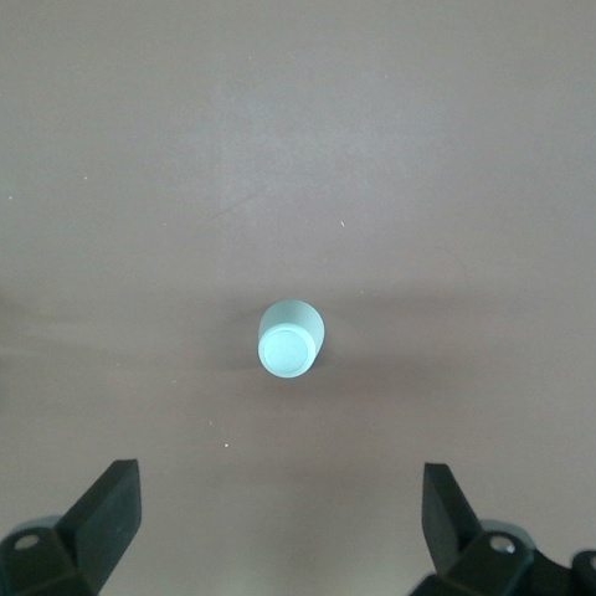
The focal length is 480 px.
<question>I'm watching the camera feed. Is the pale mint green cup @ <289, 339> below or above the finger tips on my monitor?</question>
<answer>above</answer>
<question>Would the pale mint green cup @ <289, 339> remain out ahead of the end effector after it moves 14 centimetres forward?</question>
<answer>yes</answer>
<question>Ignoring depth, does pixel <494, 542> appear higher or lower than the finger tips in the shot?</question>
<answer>lower</answer>
